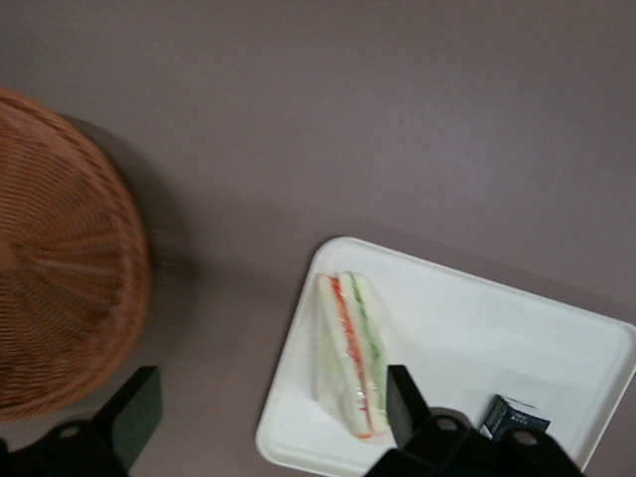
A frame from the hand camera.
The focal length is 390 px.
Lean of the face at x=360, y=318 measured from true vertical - 82 degrees
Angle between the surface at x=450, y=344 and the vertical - 90 degrees
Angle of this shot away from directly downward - 11 degrees
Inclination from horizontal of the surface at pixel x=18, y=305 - 2 degrees
